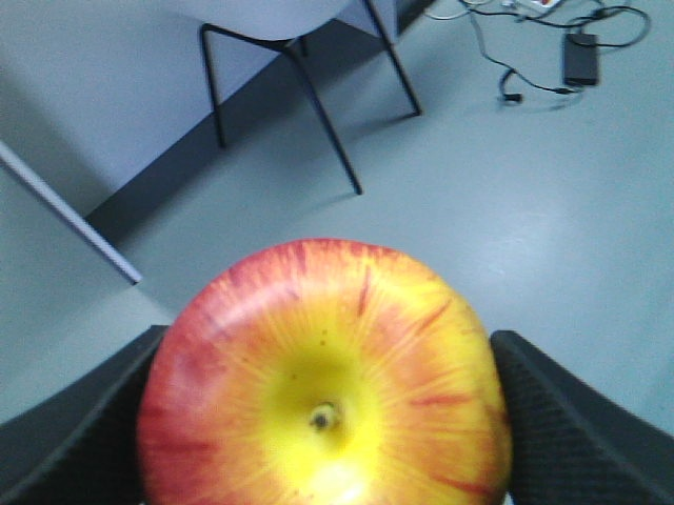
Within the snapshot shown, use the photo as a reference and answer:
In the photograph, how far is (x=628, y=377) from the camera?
1.15 metres

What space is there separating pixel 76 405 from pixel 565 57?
6.082 feet

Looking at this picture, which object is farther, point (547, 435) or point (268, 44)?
point (268, 44)

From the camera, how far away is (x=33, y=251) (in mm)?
1558

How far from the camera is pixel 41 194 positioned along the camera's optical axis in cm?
109.1

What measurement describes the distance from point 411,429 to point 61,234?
5.591 feet

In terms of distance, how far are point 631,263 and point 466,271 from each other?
0.39m

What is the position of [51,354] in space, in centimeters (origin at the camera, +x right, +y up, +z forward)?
(-74.4, -31.5, 137.5)

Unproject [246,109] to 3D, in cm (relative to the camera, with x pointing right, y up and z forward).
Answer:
(-29.8, 42.3, 176.5)

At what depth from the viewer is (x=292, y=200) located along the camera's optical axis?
1.53 meters

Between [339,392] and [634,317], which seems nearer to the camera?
[339,392]

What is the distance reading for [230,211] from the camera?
154.2 centimetres

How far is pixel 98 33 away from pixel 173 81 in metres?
0.28

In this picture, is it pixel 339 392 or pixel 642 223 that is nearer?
pixel 339 392

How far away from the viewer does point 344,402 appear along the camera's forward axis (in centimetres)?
9.8

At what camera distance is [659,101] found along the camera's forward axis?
5.029ft

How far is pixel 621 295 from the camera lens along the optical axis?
4.084 feet

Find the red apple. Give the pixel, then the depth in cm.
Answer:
[324, 380], 9.9 cm
